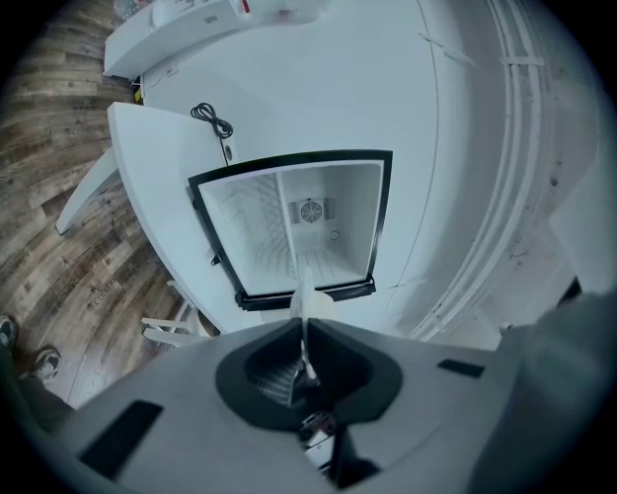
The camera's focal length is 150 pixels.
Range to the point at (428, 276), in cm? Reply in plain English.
From the lens, the point at (428, 276) is about 169.7 centimetres away.
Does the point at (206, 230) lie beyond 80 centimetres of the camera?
nope
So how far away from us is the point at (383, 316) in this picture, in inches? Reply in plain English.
The point at (383, 316) appears at a camera distance of 85.9 inches.
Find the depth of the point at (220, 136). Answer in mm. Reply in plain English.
In camera coordinates, the point at (220, 136) has a depth of 412 millimetres.
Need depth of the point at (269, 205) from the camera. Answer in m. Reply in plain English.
From where the picture was taken, the point at (269, 205) is about 0.523 metres away.
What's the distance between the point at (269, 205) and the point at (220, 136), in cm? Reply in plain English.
A straight line from the point at (269, 205) to the point at (220, 136) would be 31.4 centimetres long.
